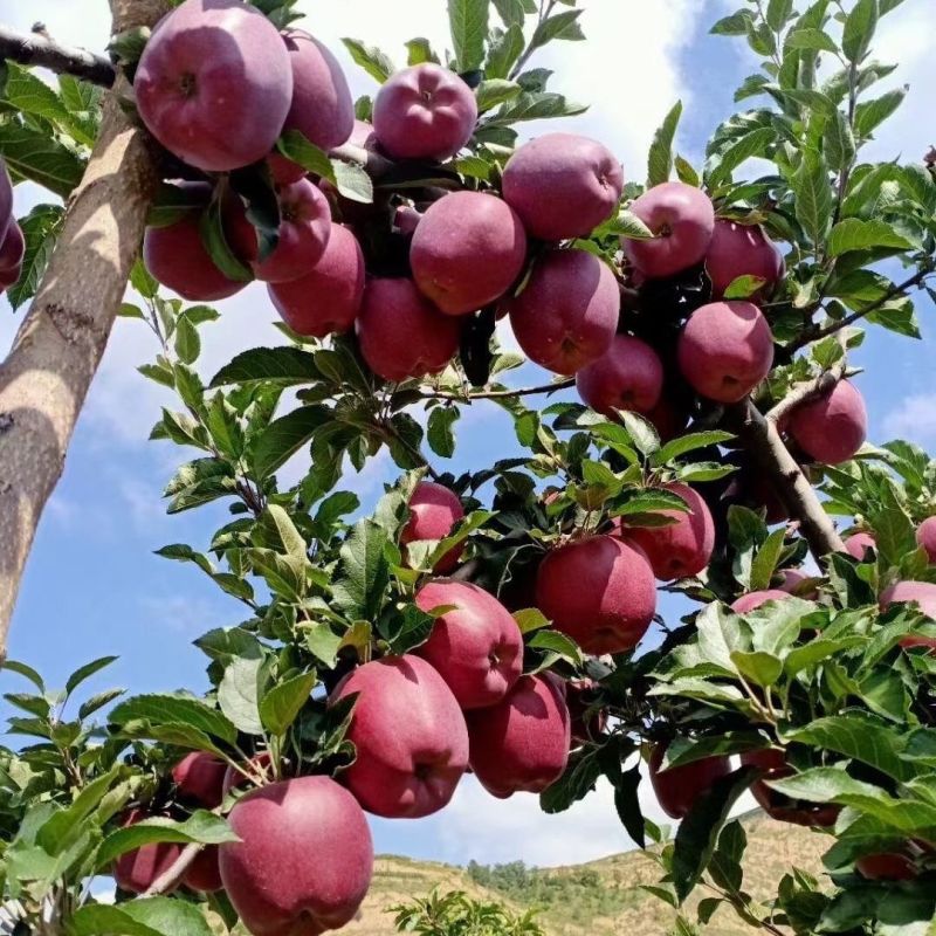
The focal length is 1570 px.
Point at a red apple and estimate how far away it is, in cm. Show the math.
Location: (404, 737)
Edges: (393, 656), (414, 818)
Size in the image = √((414 − 393)² + (818 − 656)²) = 163 px
Physical size ≈ 8.4 cm
Depth = focal length × physical size / size in the image = 1570 × 8.4 / 163 = 80.9 cm
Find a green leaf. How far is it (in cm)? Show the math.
Location: (704, 830)
Edges: (676, 894), (742, 768)
Size in the image = √((742 − 676)² + (894 − 768)²) = 142 px
Physical size ≈ 8.1 cm
Depth = focal length × physical size / size in the image = 1570 × 8.1 / 142 = 89.6 cm
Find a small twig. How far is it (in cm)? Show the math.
Location: (497, 392)
Edges: (424, 398), (575, 384)
Size in the image = √((575 − 424)² + (398 − 384)²) = 152 px
Physical size ≈ 10.6 cm
Depth = focal length × physical size / size in the image = 1570 × 10.6 / 152 = 109.5 cm
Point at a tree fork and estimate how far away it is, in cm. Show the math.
Location: (784, 476)
Edges: (736, 404), (834, 551)
Size in the image = √((834 − 736)² + (551 − 404)²) = 177 px
Physical size ≈ 12.0 cm
Depth = focal length × physical size / size in the image = 1570 × 12.0 / 177 = 106.4 cm
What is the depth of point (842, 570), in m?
0.98
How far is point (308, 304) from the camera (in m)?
0.86
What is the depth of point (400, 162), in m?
0.87
